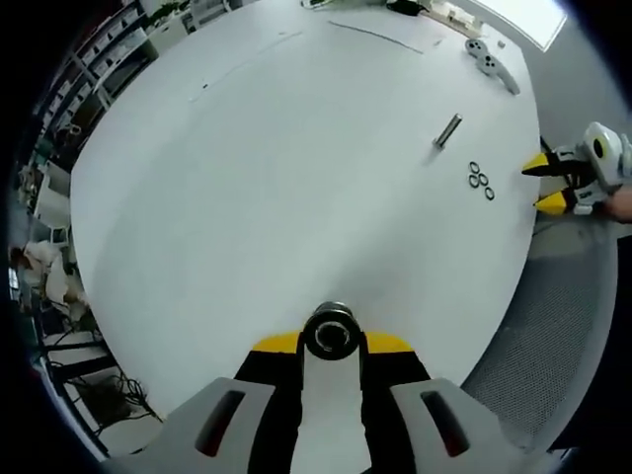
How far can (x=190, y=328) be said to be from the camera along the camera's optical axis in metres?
0.188

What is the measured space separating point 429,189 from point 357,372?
213 mm

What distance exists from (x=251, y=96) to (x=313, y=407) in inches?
16.40

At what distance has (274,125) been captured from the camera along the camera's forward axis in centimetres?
23.2

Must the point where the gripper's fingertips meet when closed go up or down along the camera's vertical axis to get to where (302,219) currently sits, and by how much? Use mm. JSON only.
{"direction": "up", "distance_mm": 71}

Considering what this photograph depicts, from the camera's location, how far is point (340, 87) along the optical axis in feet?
0.804

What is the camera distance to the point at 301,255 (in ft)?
0.664

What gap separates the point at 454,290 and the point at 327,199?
0.556 ft

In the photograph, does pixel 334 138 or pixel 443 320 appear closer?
pixel 443 320

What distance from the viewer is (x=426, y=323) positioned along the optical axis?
0.188m

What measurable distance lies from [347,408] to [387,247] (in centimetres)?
18.1

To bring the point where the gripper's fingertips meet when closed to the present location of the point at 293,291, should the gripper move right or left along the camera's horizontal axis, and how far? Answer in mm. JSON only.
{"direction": "left", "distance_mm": 31}

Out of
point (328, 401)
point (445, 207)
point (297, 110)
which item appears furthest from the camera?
point (297, 110)

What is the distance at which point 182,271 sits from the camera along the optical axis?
0.200 metres

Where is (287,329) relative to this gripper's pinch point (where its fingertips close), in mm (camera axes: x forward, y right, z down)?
(65, -37, 37)

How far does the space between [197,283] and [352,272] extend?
169mm

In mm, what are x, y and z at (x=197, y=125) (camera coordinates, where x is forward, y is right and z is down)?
(238, -201, -175)

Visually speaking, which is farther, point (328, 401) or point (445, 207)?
point (445, 207)

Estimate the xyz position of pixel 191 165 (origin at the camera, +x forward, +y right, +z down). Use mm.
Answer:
(225, -185, -101)

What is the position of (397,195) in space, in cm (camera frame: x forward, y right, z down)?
(21.3, 7.4, -4.9)

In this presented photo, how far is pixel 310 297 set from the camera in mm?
195

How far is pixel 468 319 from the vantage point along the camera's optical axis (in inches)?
7.32

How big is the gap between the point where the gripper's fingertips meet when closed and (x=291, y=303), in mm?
78

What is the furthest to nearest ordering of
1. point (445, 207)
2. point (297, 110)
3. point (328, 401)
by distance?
point (297, 110)
point (445, 207)
point (328, 401)

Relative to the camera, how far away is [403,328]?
0.188m

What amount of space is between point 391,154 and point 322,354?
0.706ft

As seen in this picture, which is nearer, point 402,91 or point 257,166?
point 257,166
